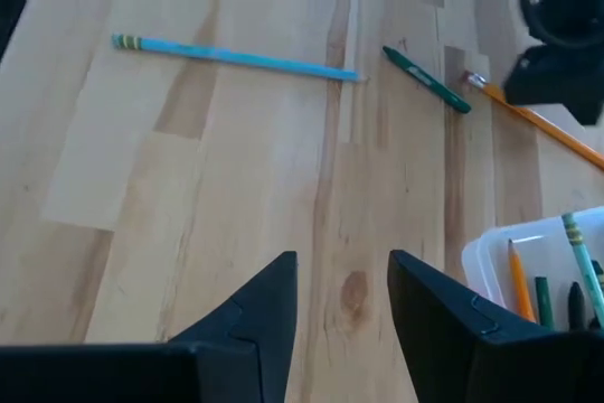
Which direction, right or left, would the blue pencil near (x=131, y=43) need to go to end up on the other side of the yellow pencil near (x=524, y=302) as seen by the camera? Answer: Right.
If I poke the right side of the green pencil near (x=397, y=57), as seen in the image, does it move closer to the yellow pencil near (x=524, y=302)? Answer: No.
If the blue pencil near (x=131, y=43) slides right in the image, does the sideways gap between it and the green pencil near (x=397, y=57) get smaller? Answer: Yes.
